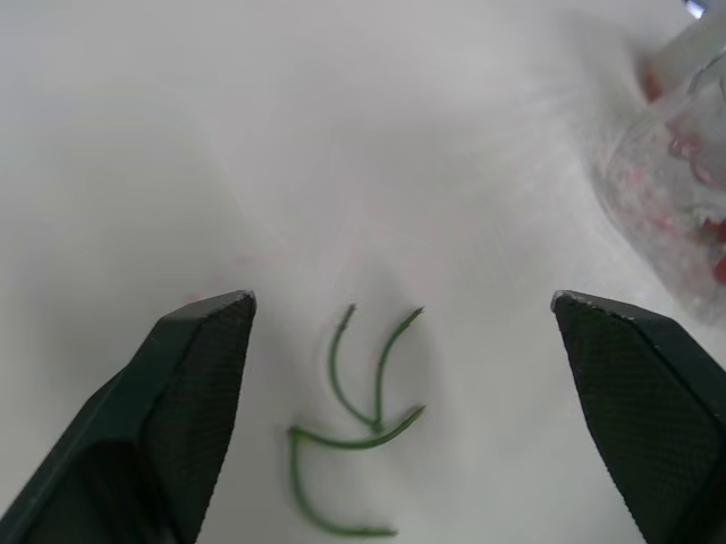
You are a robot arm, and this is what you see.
**What's the distance from my viewpoint to the stems near (x=377, y=426) (centimetres)?**
14.5

**I'd like the distance from the camera to point (x=630, y=70). Measure in centimetres.**
39.6

**What's the depth of point (x=356, y=498) in this frame (centimetres)?**
13.2

**What distance separates point (x=254, y=303) from the camera (centimetres)?**
10.3

